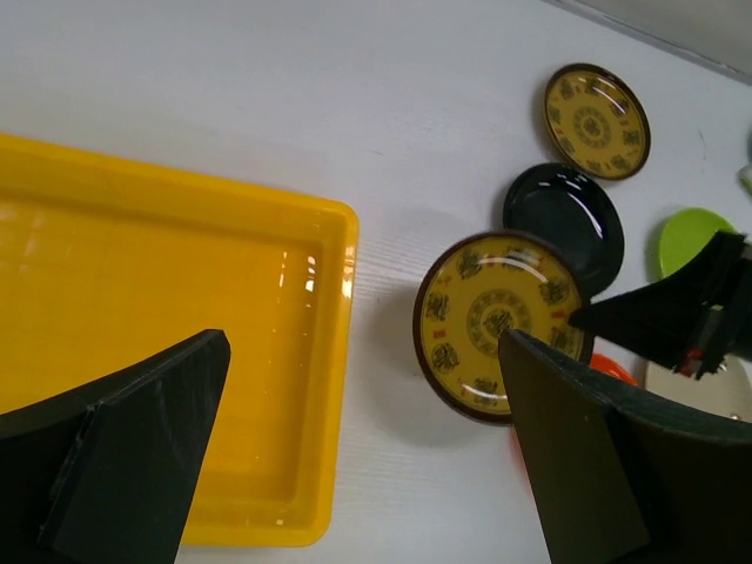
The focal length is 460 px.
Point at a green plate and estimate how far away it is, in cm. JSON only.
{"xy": [687, 232], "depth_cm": 54.3}
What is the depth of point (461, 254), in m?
0.355
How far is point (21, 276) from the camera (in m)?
0.334
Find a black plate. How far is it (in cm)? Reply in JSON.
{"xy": [557, 205], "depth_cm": 49.4}
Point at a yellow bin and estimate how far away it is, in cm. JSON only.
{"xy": [129, 257], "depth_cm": 36.0}
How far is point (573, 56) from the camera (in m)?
0.561
